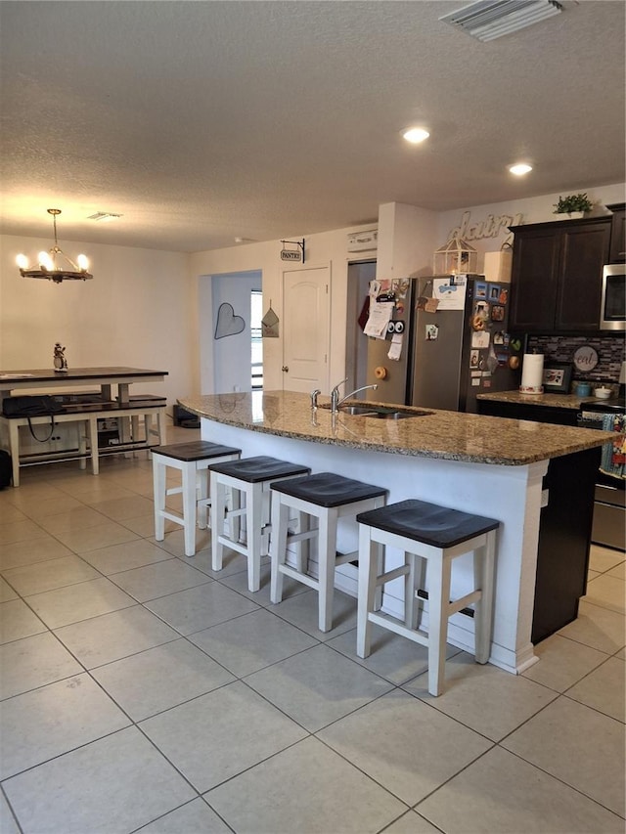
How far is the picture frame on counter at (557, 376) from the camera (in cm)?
446.1
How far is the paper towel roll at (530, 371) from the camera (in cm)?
443.4
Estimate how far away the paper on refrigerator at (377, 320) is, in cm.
471.9
